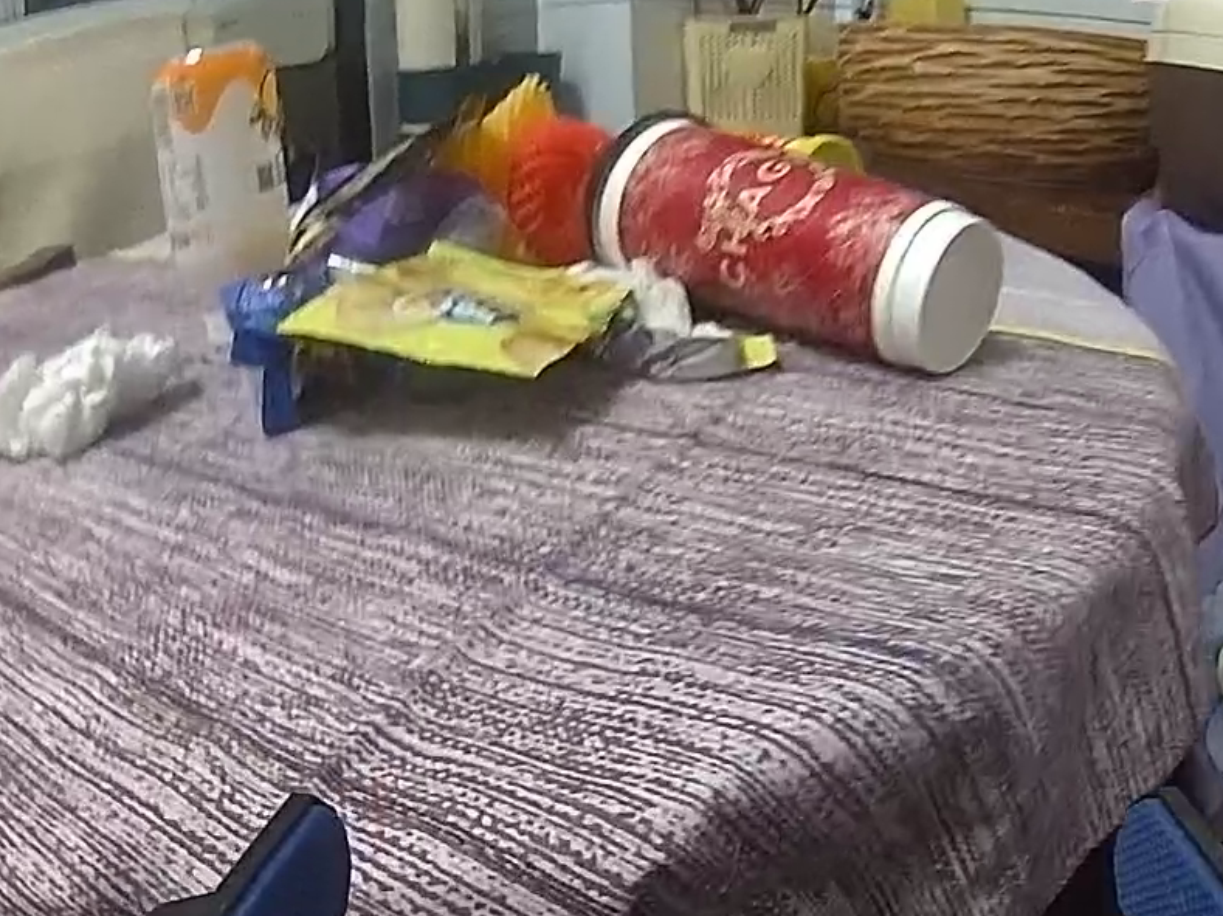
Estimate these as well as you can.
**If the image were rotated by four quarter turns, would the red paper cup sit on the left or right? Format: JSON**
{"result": "right"}

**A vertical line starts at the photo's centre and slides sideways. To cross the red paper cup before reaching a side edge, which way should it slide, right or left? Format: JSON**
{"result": "right"}

